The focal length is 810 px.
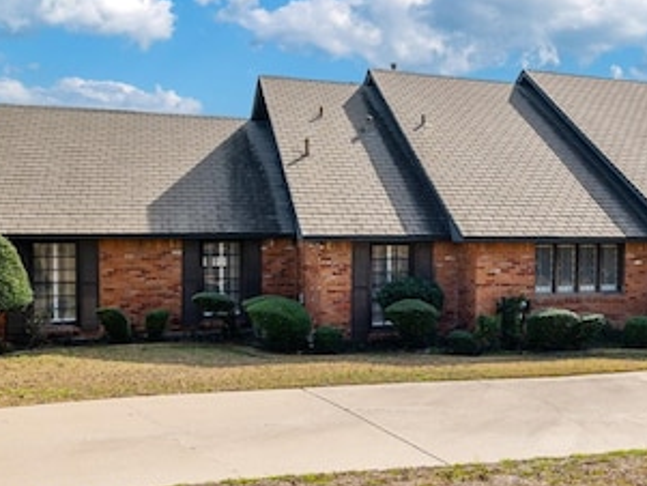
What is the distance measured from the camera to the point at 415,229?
56.5ft

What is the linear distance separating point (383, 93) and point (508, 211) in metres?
6.08

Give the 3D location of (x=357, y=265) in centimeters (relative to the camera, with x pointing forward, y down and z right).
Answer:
(1737, 48, 76)

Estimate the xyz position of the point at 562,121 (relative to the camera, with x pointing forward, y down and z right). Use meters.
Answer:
(21.55, -3.33, 6.49)

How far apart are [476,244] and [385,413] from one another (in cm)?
745

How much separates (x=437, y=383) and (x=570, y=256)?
6.77m

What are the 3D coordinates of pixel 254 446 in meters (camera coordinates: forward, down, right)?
(8.62, 2.10, -0.68)

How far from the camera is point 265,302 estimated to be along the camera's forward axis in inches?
645

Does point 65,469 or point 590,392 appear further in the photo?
point 590,392

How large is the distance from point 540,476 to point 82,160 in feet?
50.7

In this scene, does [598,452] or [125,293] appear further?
[125,293]

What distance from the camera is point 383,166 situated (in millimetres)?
19383

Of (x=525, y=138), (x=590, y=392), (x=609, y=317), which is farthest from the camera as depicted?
(x=525, y=138)

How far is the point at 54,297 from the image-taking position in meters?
18.1

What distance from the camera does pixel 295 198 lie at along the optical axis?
1763cm

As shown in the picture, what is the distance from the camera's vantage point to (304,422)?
963 cm

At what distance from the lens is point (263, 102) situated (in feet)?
75.1

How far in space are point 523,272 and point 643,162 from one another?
519 centimetres

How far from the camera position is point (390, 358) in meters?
15.4

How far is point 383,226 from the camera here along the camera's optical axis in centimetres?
1716

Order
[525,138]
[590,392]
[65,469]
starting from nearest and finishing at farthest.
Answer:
[65,469] → [590,392] → [525,138]

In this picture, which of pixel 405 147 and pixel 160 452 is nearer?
pixel 160 452

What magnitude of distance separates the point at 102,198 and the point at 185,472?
468 inches
